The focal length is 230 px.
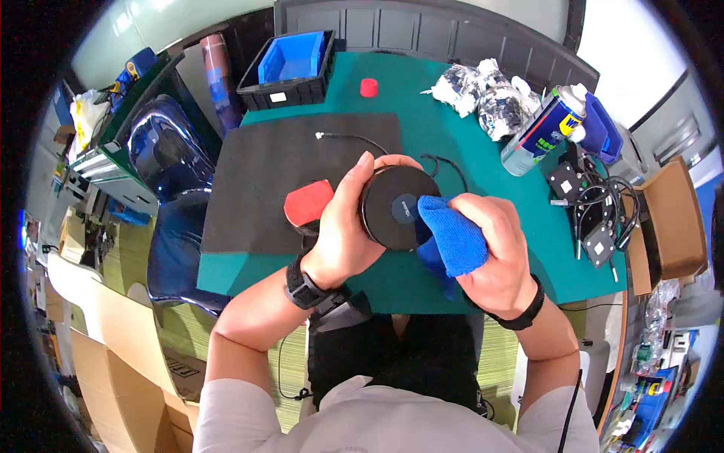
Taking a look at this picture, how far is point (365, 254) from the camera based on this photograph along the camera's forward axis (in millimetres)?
224

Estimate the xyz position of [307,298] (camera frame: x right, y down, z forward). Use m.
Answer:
(-0.072, 0.060, 0.219)

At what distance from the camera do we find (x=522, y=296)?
0.666 feet

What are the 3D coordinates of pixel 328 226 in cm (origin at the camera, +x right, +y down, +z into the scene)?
(-4.3, -0.9, 19.2)

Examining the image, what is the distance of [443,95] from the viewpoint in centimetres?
37.9

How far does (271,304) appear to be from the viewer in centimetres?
22.5

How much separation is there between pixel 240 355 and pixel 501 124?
547 millimetres

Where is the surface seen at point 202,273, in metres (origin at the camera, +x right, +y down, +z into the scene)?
(-0.279, 0.056, 0.287)

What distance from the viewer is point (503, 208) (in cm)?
16.2

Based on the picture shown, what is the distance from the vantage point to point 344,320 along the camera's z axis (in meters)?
0.250

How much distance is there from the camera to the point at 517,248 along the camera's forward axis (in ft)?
0.523

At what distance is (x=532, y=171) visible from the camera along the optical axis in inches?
15.20

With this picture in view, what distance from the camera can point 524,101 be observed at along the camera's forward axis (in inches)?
12.94
